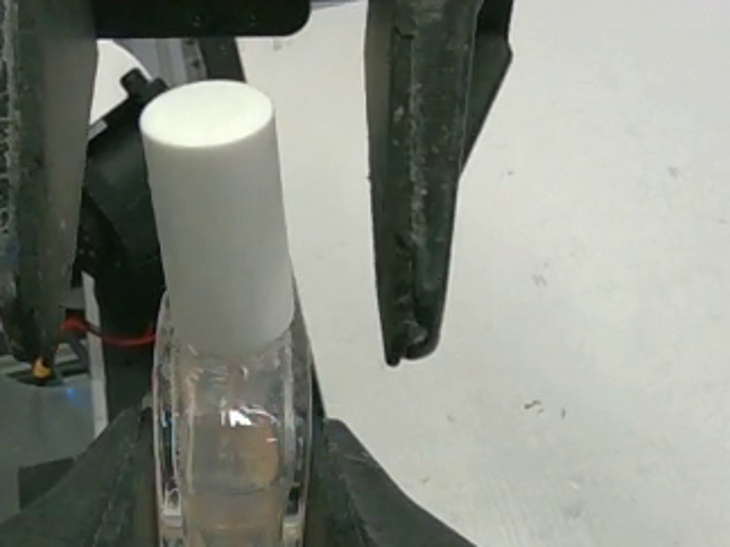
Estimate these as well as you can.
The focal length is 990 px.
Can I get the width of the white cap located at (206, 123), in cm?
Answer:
About 1.4 centimetres
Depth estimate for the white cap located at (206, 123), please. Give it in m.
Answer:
About 0.107 metres
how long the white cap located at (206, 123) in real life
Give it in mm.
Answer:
About 33 millimetres
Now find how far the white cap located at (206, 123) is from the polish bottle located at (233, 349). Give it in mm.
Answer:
About 29 millimetres
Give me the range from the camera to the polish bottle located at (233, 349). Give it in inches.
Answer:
About 4.8 inches
